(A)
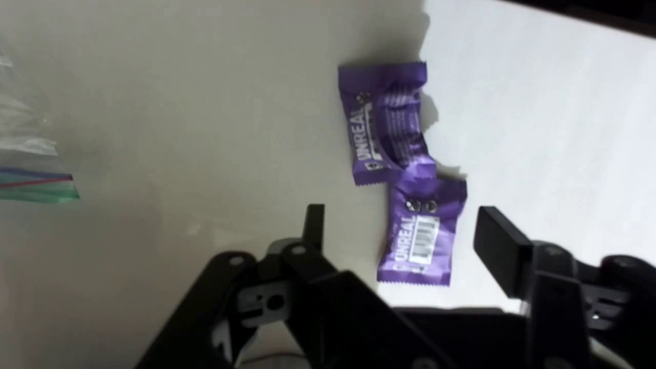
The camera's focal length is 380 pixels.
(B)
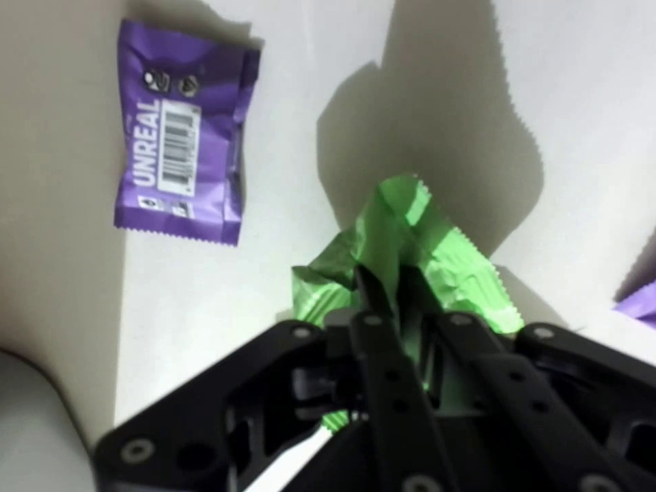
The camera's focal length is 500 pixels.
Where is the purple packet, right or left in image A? right
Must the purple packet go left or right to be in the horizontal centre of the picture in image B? right
